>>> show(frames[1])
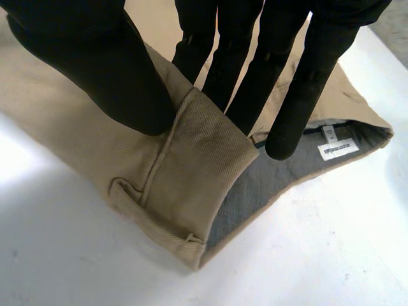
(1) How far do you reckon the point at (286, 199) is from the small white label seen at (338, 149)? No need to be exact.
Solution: about 4 inches
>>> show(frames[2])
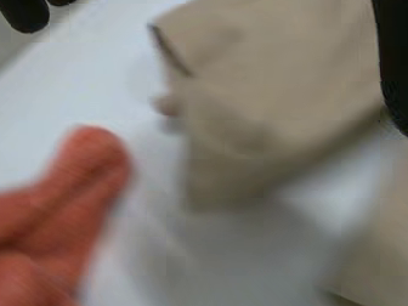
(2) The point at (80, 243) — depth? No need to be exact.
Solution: about 11 inches
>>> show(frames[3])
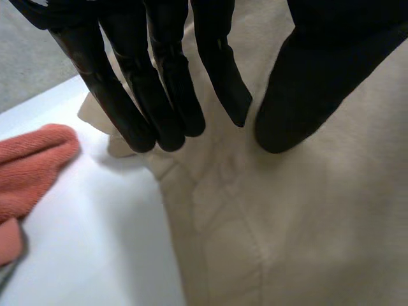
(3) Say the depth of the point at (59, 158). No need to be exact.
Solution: about 10 inches
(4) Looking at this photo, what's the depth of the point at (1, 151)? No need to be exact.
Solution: about 8 inches
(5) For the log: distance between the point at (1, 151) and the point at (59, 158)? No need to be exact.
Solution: about 2 inches
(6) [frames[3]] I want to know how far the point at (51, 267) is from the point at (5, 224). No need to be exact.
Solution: about 2 inches
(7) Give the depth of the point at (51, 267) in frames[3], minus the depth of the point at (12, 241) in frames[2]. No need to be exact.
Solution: -3 inches
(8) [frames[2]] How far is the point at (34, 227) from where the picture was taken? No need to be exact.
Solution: about 10 inches
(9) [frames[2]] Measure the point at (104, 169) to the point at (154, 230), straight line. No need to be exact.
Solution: about 2 inches
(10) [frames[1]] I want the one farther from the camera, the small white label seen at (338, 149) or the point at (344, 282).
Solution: the small white label seen at (338, 149)
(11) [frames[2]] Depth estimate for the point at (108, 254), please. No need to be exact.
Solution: about 11 inches
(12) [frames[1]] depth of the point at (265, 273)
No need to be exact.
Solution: about 7 inches
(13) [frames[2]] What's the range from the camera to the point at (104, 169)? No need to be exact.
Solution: about 12 inches
